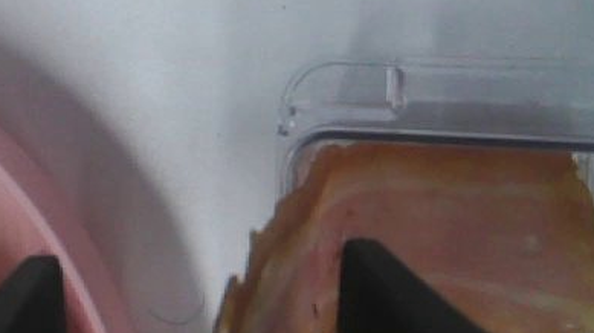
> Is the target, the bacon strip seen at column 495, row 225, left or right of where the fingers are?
Right
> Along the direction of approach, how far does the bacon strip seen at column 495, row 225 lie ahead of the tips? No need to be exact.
About 0.04 meters
